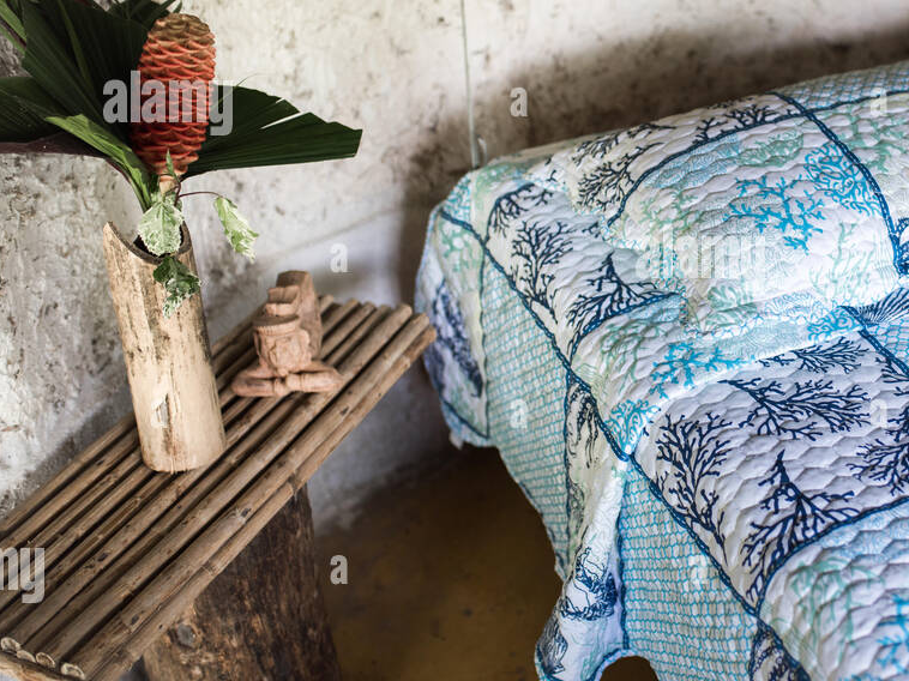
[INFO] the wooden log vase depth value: 1.67 m
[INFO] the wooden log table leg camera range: 1.84 m
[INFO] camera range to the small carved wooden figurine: 1.86 m
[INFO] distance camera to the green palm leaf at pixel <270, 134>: 1.71 m
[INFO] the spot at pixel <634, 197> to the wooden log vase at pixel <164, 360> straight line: 0.56 m
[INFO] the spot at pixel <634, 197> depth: 1.93 m
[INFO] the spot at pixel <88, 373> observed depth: 1.86 m
